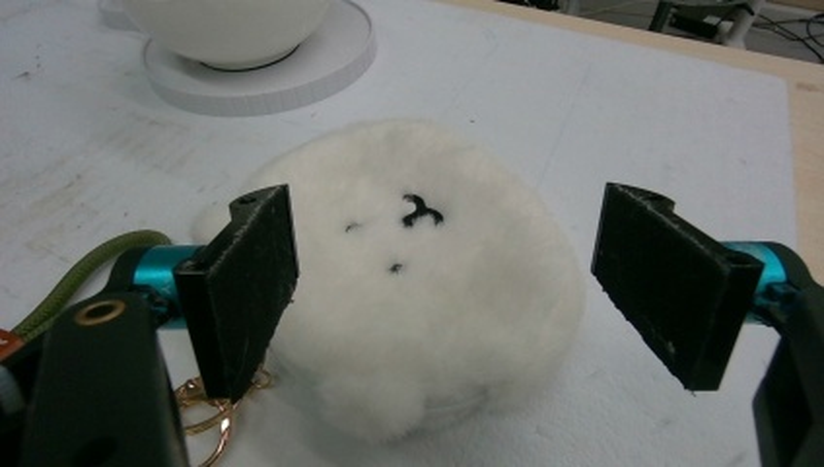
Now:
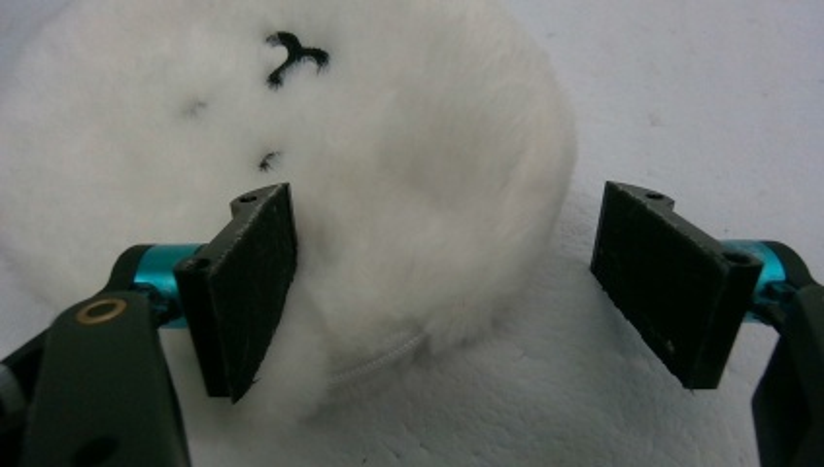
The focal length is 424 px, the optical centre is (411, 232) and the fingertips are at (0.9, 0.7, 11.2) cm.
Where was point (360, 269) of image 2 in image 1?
[456, 348]
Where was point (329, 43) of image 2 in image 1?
[445, 210]
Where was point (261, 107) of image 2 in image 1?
[398, 236]
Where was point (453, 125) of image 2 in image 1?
[517, 276]
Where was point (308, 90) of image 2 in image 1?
[428, 233]
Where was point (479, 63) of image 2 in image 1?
[536, 245]
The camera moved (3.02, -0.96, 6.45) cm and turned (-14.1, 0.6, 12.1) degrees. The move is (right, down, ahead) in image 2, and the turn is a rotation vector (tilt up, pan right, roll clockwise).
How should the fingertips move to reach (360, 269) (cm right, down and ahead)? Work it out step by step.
Same point in image 1: (456, 348)
Lens distortion: small
With the camera's turn undone = (456, 348) rotated by (14.1, -0.6, -12.1) degrees = (462, 231)
Parallax in x = 462 - 360 = 102 px
Pixels from centre = 462 - 411 = 51 px
Depth = (focal length * move right - pixels from centre * move ahead) / parallax = (424 * 3.02 - 51 * 6.45) / 102 = (1280.48 - 328.95) / 102 = 951.53 / 102 = 9.3 cm
Right of the camera = (x - centre x) * depth / focal length = (360 - 411) * 9.3 / 424 = -1.1 cm
Down from the camera = (y - centre y) * depth / focal length = (269 - 232) * 9.3 / 424 = 0.8 cm
From the fingertips = (right, down, depth) - fingertips = (-1.1, 0.8, 9.3) - (0.9, 0.7, 11.2) = (-2.0, 0.1, -1.9) cm
Between the fingers? maybe
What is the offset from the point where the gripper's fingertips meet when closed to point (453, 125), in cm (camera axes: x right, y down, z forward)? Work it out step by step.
Same point in image 1: (517, 276)
Lens distortion: small
With the camera's turn undone = (517, 276) rotated by (14.1, -0.6, -12.1) degrees = (509, 149)
Parallax in x = 509 - 453 = 56 px
Pixels from centre = 509 - 411 = 98 px
Depth = (focal length * move right - pixels from centre * move ahead) / parallax = (424 * 3.02 - 98 * 6.45) / 56 = (1280.48 - 632.1) / 56 = 648.38 / 56 = 11.6 cm
Right of the camera = (x - centre x) * depth / focal length = (453 - 411) * 11.6 / 424 = 1.1 cm
Down from the camera = (y - centre y) * depth / focal length = (125 - 232) * 11.6 / 424 = -2.9 cm
From the fingertips = (right, down, depth) - fingertips = (1.1, -2.9, 11.6) - (0.9, 0.7, 11.2) = (0.2, -3.6, 0.4) cm
Between the fingers? no
